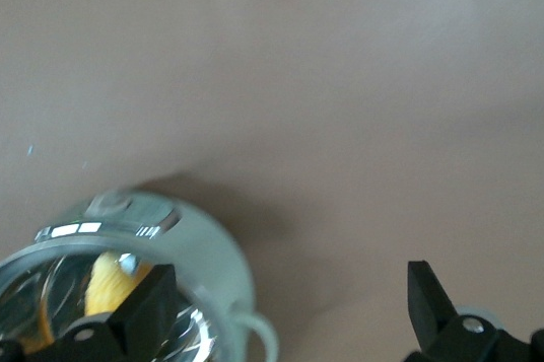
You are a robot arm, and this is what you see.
Where in the image can you see the corn? If something is missing from the image, reply "unknown". x=104, y=282
Tool tip moves 400 mm along its heading. Still short of the pot at pixel x=202, y=249 afterwards? If something is missing from the image, reply "unknown". No.
